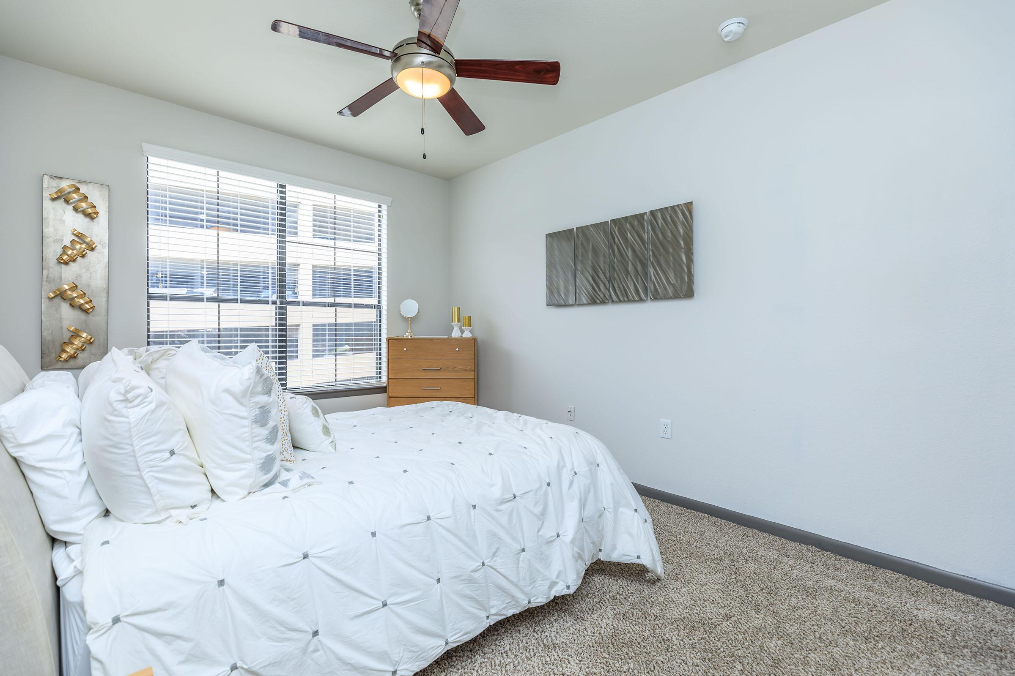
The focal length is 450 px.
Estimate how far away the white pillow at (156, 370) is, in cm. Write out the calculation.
Edge pixels: (164, 345), (164, 390)
Actual size ~ 15.9 cm
Size in the image = 390 - 345 = 45 px
Distance from the camera = focal length * actual size / size in the image = 450 * 15.9 / 45 = 159.0 cm
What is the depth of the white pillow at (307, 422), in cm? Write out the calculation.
Edge pixels: (307, 396), (307, 450)
Actual size ~ 20.7 cm
Size in the image = 450 - 396 = 54 px
Distance from the camera = focal length * actual size / size in the image = 450 * 20.7 / 54 = 172.5 cm
